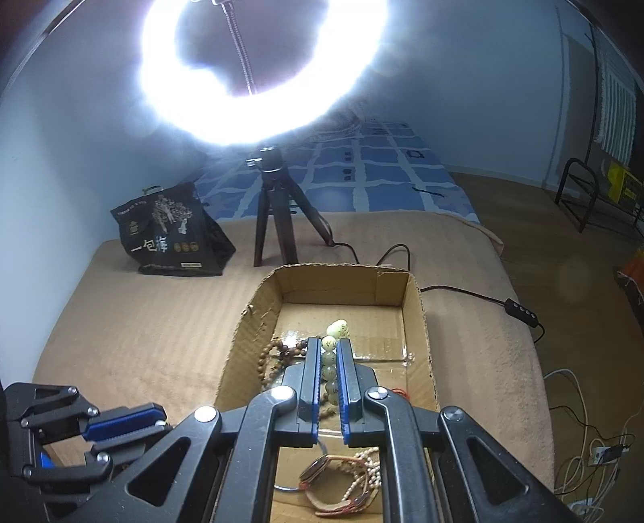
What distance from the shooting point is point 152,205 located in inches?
12.93

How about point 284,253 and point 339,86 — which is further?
point 284,253

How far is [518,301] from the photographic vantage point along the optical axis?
0.295 m

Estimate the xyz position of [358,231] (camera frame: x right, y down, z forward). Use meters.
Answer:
(0.061, -0.085, 0.426)

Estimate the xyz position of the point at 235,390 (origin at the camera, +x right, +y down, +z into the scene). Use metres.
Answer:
(-0.084, 0.105, 0.208)

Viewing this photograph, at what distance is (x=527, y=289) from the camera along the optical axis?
69.2cm

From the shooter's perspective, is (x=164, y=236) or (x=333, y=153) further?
(x=333, y=153)

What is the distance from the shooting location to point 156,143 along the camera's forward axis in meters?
0.685

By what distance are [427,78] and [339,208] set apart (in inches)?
49.17

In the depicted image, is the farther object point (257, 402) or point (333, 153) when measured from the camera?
point (333, 153)

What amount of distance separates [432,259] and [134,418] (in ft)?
1.320

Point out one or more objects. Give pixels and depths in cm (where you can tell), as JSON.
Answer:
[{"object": "watch", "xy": [322, 478], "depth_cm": 17.0}, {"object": "glaring ring light", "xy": [262, 72]}]

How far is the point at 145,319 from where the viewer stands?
0.336 meters

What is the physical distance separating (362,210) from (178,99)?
397 millimetres

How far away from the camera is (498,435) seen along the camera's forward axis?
0.562 feet

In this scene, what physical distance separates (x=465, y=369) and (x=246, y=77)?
0.390 metres

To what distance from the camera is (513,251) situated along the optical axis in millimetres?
833

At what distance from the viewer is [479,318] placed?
0.912 feet
